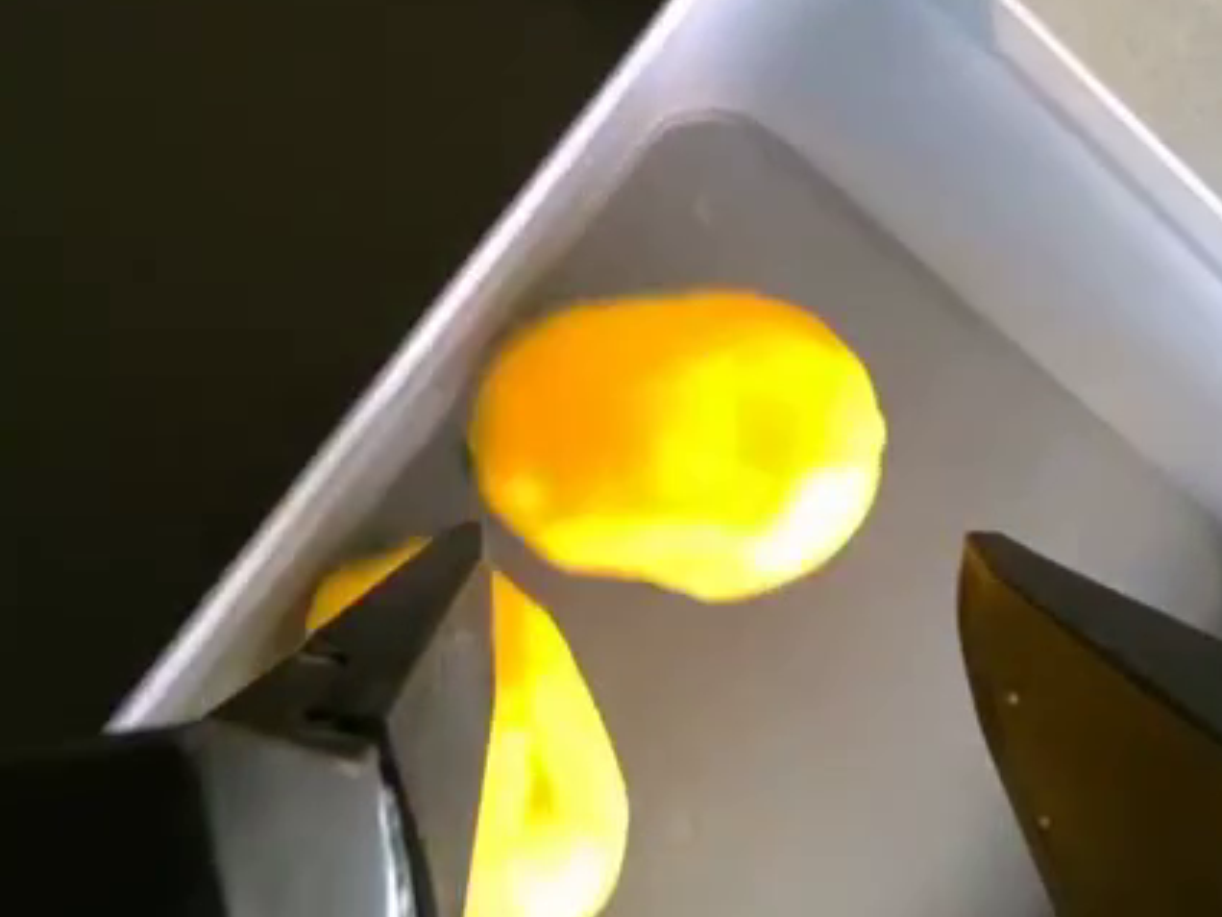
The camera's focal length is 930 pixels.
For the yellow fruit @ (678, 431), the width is 6.3 cm.
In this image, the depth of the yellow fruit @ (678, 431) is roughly 13.5 cm.
